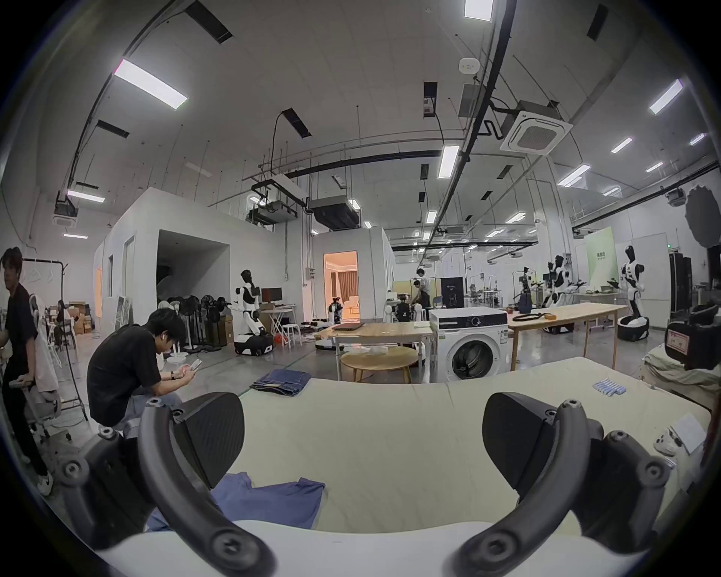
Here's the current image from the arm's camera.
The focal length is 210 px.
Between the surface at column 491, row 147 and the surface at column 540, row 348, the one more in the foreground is the surface at column 540, row 348.
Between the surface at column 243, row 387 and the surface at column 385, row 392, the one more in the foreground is the surface at column 385, row 392.
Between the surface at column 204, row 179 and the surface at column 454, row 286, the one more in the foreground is the surface at column 204, row 179.
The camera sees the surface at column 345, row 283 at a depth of 23 ft.
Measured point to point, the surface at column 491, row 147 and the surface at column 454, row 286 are 17 ft apart.
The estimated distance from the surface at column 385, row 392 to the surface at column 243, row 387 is 7 ft.
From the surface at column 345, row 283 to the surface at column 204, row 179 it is 21 ft.
